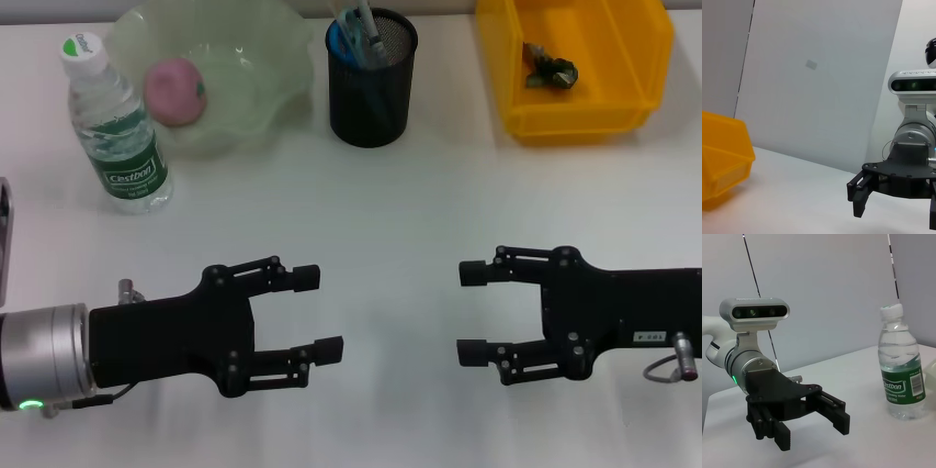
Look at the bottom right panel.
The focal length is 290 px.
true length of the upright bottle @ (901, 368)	7 inches
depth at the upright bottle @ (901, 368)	17 inches
